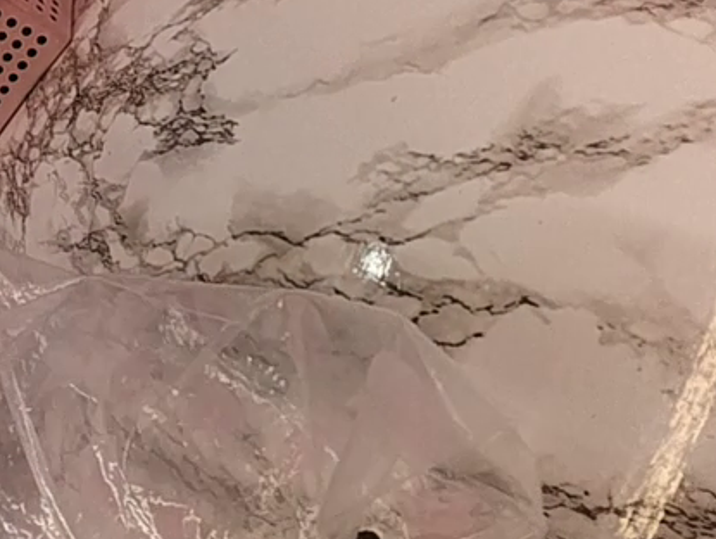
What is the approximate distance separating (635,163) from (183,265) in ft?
0.57

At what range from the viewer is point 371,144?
0.20 metres

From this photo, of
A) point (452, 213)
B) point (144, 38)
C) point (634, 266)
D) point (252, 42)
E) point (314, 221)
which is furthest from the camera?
point (144, 38)

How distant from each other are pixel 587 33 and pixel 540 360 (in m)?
0.10

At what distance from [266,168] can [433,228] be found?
83 millimetres

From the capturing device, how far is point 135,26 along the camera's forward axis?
358 millimetres

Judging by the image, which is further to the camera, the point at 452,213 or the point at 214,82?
the point at 214,82

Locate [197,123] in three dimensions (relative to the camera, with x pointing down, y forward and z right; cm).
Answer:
(-6.9, 26.8, -7.5)

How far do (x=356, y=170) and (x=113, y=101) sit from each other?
212 millimetres

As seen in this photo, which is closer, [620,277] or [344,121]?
[620,277]

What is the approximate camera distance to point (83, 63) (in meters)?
0.40

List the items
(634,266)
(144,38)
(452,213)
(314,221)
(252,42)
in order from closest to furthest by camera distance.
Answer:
1. (634,266)
2. (452,213)
3. (314,221)
4. (252,42)
5. (144,38)

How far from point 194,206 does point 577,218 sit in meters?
0.16

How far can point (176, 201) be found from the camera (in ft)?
0.84

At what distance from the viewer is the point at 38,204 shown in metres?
0.35

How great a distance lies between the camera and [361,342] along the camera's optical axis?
17.7 centimetres

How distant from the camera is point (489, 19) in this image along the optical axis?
19.0 centimetres

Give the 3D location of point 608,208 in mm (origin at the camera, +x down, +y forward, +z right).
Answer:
(-16, 148, 66)

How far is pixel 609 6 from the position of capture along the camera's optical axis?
16.5cm

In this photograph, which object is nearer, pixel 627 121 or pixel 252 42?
pixel 627 121

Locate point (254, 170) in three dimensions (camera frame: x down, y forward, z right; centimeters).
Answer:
(-4.0, 23.3, -4.1)

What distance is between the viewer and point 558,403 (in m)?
0.14

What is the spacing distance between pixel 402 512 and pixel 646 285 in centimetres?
8.6
